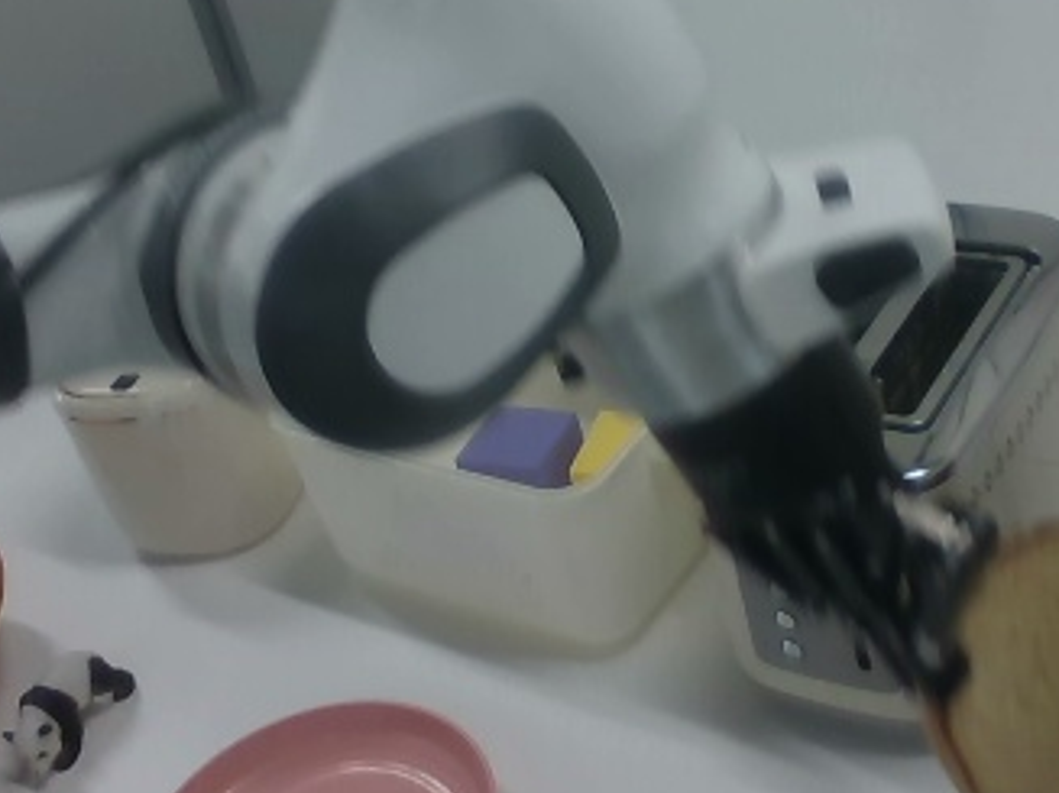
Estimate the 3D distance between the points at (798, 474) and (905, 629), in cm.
9.6
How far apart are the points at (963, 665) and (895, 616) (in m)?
0.05
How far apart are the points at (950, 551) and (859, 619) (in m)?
0.08
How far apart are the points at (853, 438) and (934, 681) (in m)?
0.13
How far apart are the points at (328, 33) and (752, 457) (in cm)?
19.7
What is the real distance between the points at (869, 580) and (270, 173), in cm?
26.7
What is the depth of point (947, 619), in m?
0.68
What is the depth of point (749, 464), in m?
0.65
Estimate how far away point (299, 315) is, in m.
0.54
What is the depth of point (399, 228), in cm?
53.7
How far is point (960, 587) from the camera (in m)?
0.66
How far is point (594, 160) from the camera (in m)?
0.58
